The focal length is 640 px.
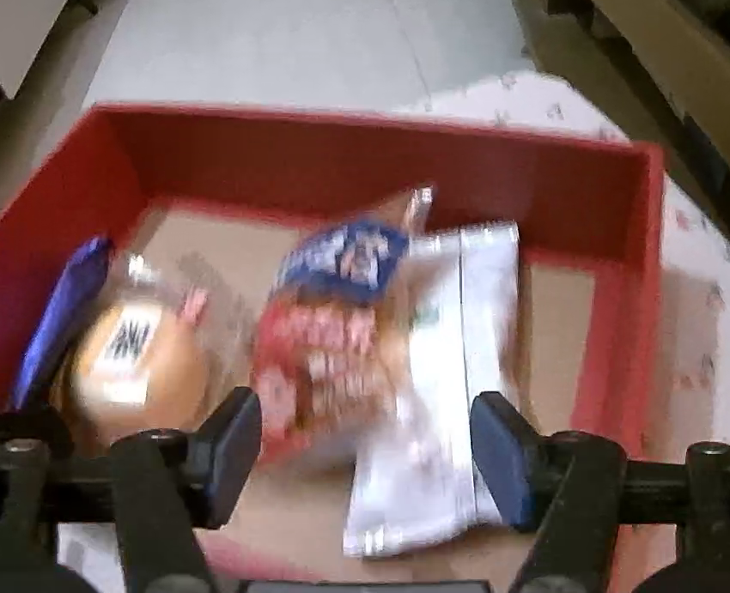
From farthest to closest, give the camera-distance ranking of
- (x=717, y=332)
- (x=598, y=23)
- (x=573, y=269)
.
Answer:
1. (x=598, y=23)
2. (x=573, y=269)
3. (x=717, y=332)

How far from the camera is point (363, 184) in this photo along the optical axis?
0.969 ft

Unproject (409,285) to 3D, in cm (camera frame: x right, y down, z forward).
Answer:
(1.8, -0.5, 26.4)

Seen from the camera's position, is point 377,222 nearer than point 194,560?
No

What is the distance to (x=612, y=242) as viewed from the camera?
26.9 centimetres

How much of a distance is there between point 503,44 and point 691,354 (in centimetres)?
80.4

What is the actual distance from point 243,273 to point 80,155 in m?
0.11

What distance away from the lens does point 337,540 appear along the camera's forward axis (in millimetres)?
224

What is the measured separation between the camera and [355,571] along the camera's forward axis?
0.707 ft

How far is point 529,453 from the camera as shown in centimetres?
9.7

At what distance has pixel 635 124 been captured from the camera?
0.57 metres

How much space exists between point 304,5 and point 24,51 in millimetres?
537

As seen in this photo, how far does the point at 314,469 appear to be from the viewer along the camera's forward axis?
0.789ft

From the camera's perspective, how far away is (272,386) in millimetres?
235

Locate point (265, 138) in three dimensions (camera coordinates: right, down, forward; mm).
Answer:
(-47, -74, 293)

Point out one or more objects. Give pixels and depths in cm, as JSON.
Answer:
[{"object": "wafer pack", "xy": [57, 329], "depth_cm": 24.2}]

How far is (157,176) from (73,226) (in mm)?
58

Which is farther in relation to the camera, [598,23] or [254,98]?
[254,98]
